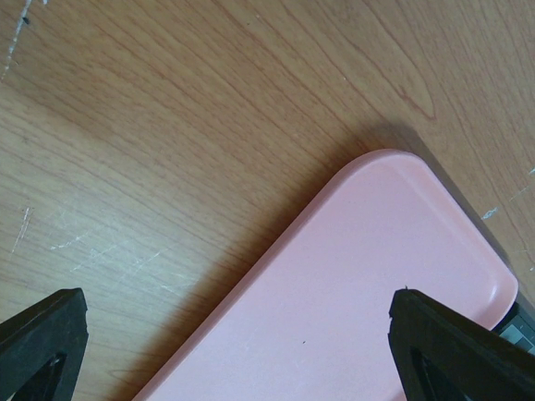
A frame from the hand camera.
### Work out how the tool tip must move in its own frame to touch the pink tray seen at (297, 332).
Right by 1.4 inches / down by 4.0 inches / forward by 3.4 inches

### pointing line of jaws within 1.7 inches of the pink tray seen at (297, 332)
No

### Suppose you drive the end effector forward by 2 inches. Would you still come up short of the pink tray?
Yes

